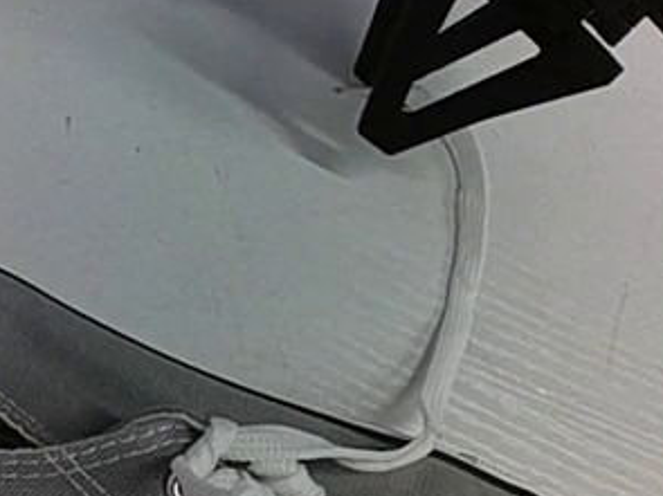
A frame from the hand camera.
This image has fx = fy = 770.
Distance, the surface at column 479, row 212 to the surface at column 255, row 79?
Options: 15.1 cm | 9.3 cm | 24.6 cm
9.3 cm
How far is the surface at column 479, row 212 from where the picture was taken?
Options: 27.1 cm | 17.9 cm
27.1 cm
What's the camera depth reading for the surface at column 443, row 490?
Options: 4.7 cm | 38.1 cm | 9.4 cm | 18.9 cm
18.9 cm
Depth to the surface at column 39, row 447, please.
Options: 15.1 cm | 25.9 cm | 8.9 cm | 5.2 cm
15.1 cm
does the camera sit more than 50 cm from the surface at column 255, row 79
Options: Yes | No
No
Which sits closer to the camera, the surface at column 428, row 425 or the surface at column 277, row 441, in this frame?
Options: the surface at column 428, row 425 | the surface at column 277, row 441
the surface at column 277, row 441
